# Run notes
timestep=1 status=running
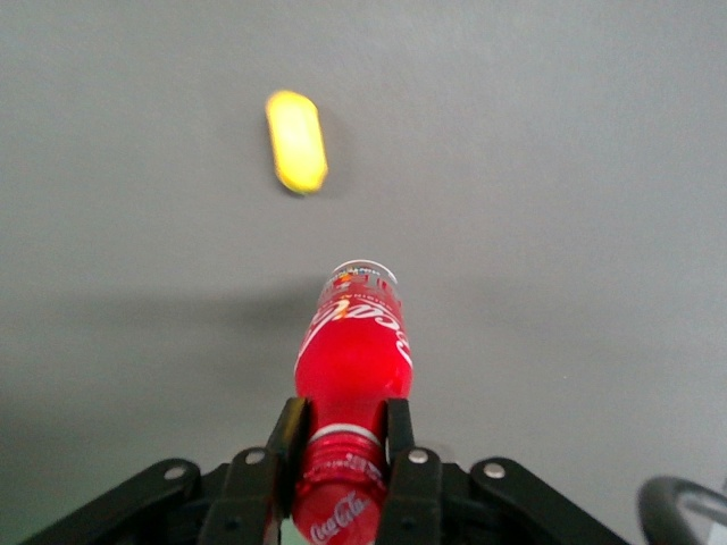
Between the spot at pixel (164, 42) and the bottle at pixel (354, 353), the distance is 35 centimeters.
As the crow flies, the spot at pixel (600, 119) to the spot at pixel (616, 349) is 25 centimeters.
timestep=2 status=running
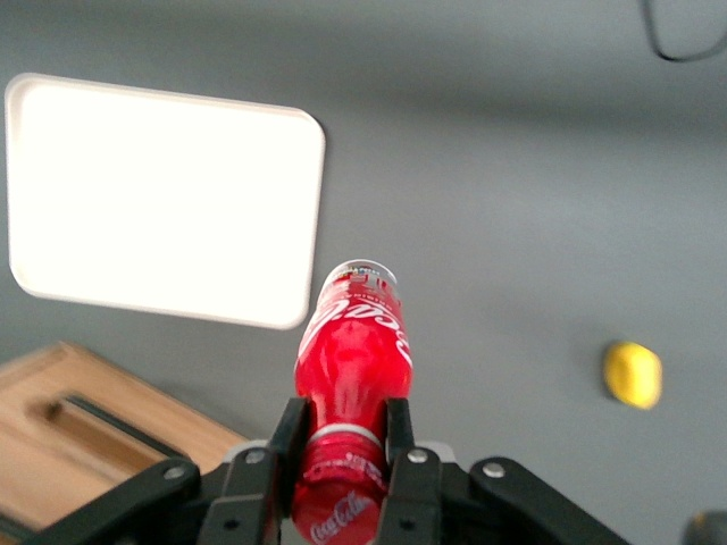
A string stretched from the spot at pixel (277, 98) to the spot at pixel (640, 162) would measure 44 centimeters.
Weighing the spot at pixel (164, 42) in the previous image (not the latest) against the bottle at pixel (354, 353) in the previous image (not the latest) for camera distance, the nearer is the bottle at pixel (354, 353) in the previous image (not the latest).
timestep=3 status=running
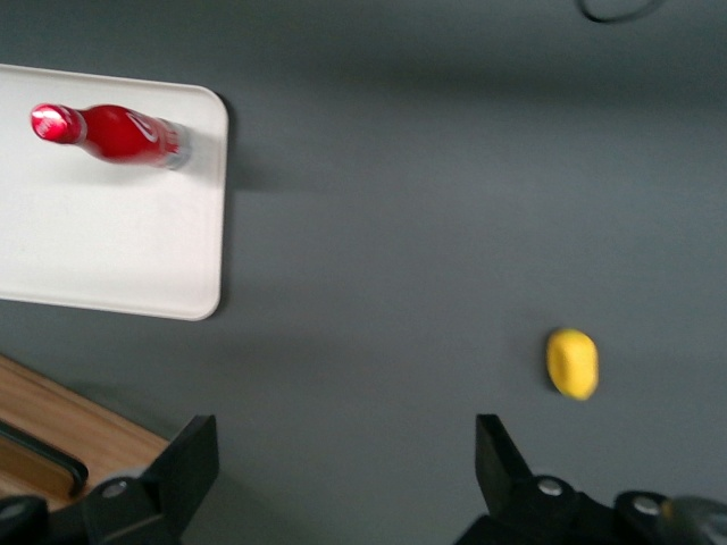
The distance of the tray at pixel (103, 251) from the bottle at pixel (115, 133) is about 20 centimeters.
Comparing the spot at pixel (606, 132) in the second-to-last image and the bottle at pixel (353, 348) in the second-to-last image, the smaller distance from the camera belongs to the bottle at pixel (353, 348) in the second-to-last image.
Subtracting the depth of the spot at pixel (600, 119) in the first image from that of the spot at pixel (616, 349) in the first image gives 7 centimeters.
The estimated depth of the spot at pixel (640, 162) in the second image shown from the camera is 52 centimeters.
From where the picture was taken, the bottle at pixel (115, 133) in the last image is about 37 centimeters away.
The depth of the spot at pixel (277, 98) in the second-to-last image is 51 centimeters.
